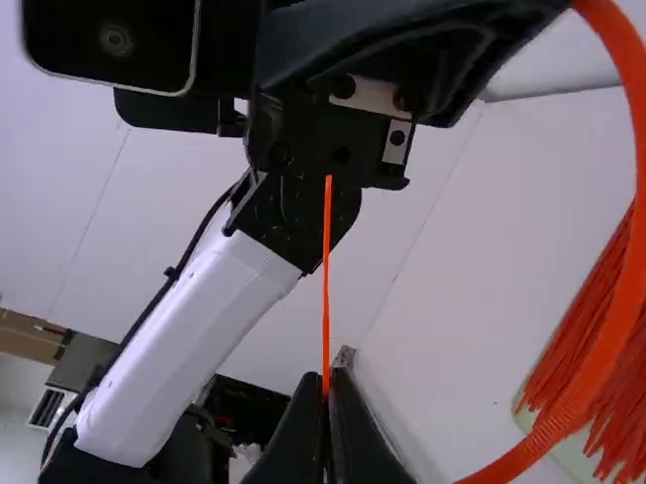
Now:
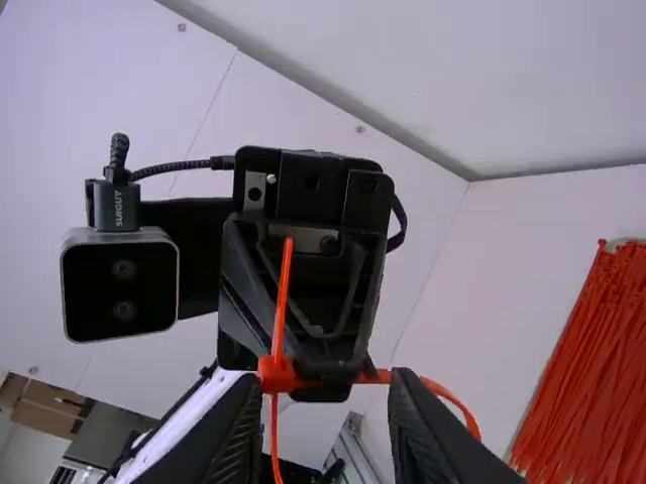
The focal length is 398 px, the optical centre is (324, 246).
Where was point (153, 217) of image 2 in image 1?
moved
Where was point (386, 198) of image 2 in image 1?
moved
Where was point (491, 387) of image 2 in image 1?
[503, 324]
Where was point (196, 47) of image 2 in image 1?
out of view
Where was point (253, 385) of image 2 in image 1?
on the gripper
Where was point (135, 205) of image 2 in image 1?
moved
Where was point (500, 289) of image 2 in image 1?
[518, 221]
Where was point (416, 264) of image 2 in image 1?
[421, 194]
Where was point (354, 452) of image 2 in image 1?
hidden
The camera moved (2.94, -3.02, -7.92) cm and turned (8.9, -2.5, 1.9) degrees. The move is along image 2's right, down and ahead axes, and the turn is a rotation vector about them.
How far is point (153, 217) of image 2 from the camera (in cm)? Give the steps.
Match in image 1: it moved, so can't triangulate
Estimated depth ≈ 17.0 cm
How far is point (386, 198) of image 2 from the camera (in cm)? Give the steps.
Match in image 1: it moved, so can't triangulate
Estimated depth ≈ 16.5 cm
